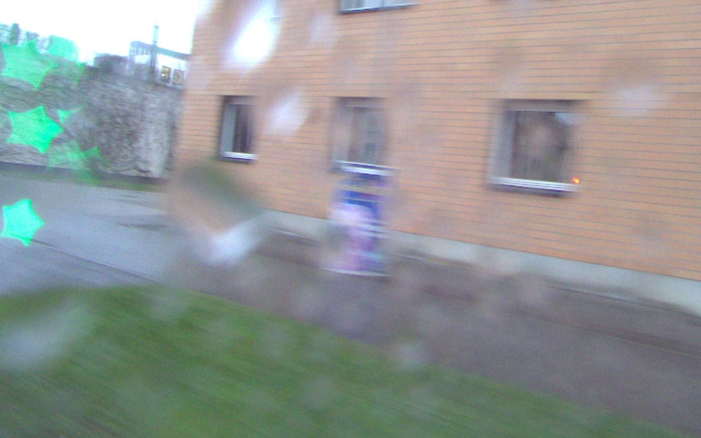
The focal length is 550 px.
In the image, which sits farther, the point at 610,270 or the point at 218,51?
the point at 218,51

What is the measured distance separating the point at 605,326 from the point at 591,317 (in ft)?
1.63

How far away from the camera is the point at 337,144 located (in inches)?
468

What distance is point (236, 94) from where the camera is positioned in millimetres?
13601

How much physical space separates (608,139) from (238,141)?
31.1ft

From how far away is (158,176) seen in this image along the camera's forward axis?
34.8 metres

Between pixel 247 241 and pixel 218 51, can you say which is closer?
pixel 247 241

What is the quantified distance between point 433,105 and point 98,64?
27041mm

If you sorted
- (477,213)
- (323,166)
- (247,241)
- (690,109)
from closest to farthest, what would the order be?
(690,109) < (477,213) < (247,241) < (323,166)

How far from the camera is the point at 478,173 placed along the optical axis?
9606 millimetres

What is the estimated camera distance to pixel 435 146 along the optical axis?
10.2 m

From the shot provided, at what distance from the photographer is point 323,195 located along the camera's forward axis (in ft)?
38.7

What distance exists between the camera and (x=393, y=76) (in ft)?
35.4

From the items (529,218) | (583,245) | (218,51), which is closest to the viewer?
(583,245)

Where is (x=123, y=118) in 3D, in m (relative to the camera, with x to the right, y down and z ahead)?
(-12.82, -5.57, 32.67)

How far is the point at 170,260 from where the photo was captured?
8112 millimetres

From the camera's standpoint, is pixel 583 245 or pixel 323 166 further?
pixel 323 166

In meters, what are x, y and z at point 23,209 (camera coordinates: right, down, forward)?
(-6.77, -0.19, 12.26)

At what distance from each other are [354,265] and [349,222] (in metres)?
0.64

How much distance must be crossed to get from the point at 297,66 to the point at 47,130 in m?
22.4

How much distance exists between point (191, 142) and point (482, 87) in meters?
8.21

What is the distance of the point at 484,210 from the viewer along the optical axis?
31.2ft

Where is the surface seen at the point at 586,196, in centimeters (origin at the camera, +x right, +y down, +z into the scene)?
(378, -35, 841)
